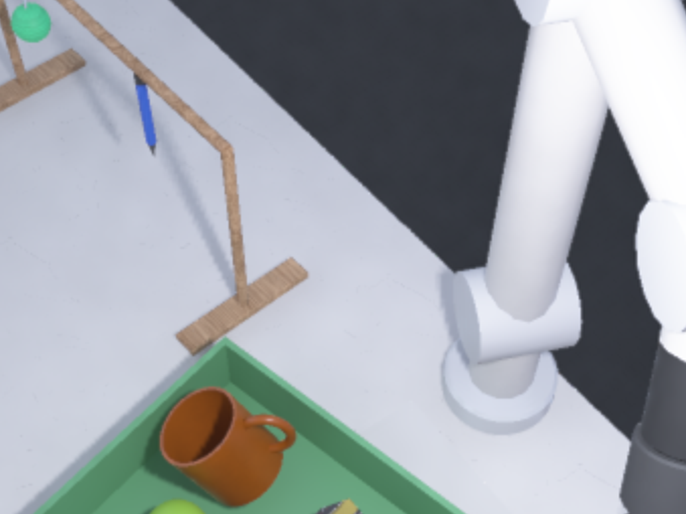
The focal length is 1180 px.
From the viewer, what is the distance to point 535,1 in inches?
30.73

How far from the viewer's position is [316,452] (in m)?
1.186

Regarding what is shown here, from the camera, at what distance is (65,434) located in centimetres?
120.0

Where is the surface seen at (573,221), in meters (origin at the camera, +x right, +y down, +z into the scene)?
(0.192, -0.029, 0.982)

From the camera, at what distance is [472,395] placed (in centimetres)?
119.1

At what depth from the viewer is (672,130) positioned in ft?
2.485

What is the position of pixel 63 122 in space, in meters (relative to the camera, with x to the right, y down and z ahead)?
(-0.338, -0.162, 1.459)

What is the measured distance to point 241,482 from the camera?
3.609 ft

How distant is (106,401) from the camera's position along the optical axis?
1.223 m

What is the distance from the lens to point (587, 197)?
8.067 ft

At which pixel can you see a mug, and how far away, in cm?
(239, 454), 108.4 cm
